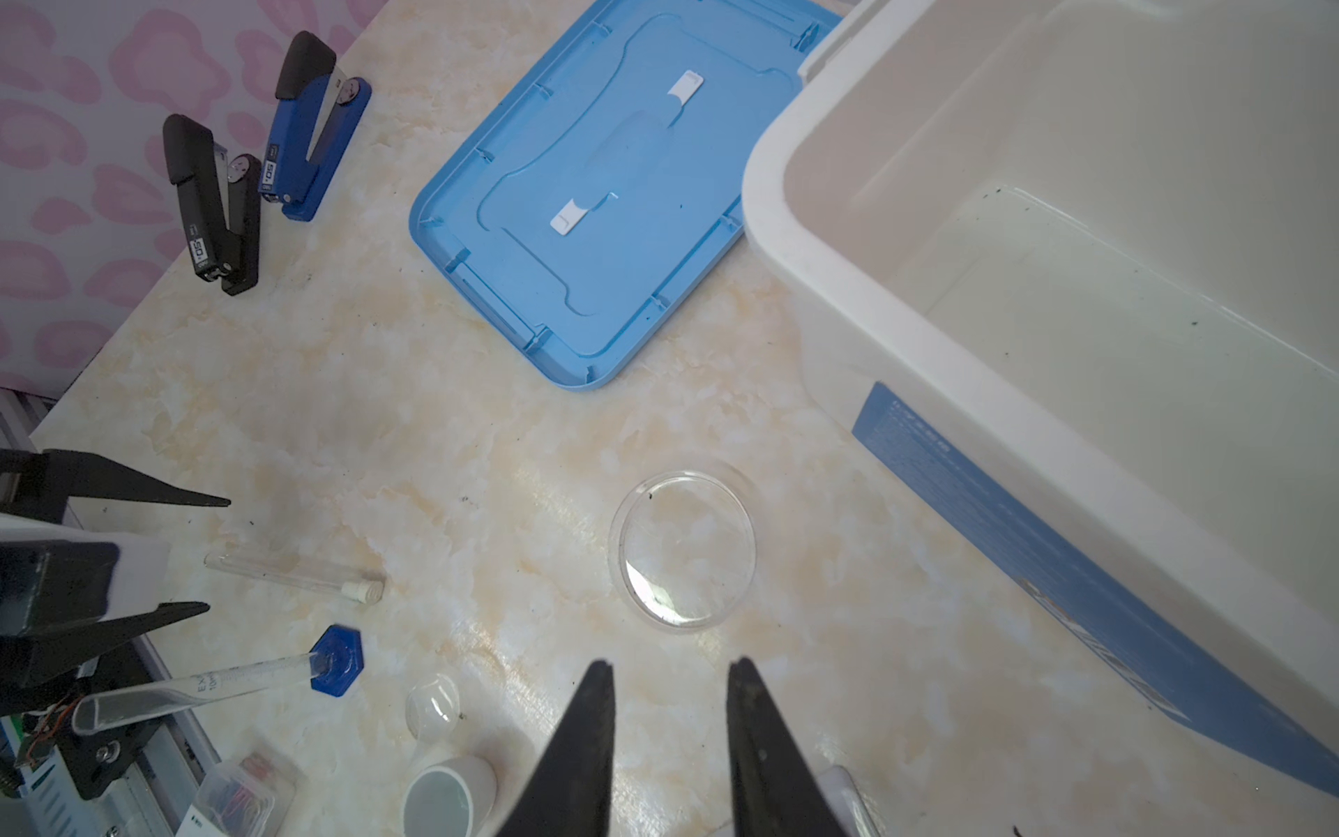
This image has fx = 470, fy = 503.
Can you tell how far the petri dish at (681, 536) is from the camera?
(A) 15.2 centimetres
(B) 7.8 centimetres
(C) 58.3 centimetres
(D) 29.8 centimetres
(D) 29.8 centimetres

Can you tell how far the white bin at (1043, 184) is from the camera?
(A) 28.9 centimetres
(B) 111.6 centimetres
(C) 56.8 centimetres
(A) 28.9 centimetres

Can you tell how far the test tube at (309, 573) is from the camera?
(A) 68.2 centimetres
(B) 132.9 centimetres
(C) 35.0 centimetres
(C) 35.0 centimetres

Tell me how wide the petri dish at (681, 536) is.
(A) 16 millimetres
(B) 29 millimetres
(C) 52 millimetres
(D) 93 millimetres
(D) 93 millimetres

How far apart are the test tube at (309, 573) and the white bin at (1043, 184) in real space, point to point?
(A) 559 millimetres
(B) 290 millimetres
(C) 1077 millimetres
(A) 559 millimetres

